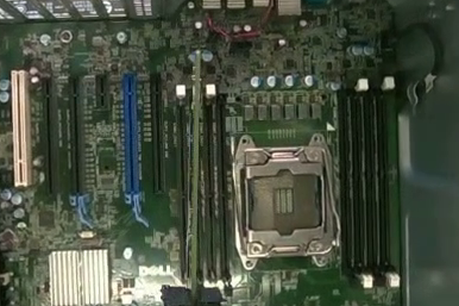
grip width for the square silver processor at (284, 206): 0.077 m
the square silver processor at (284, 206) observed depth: 0.361 m
